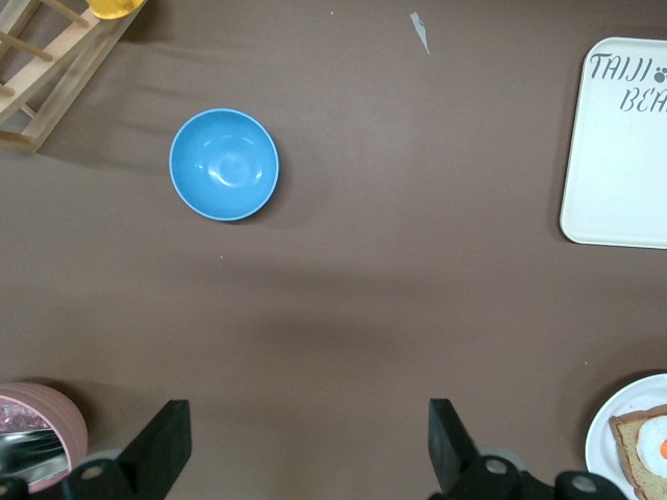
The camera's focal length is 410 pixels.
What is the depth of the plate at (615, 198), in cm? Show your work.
True size ≈ 27.0 cm
Edges: (613, 38), (613, 245)
Apparent size = 245 − 38 = 207 px
Distance from the camera = focal length × true size ÷ apparent size = 410 × 27.0 ÷ 207 = 53.5 cm
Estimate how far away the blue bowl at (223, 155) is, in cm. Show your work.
True size ≈ 13.5 cm
Edges: (224, 109), (224, 220)
Apparent size = 220 − 109 = 111 px
Distance from the camera = focal length × true size ÷ apparent size = 410 × 13.5 ÷ 111 = 49.9 cm
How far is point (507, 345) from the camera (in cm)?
58.3
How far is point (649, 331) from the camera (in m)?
0.579
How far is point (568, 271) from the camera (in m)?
0.566
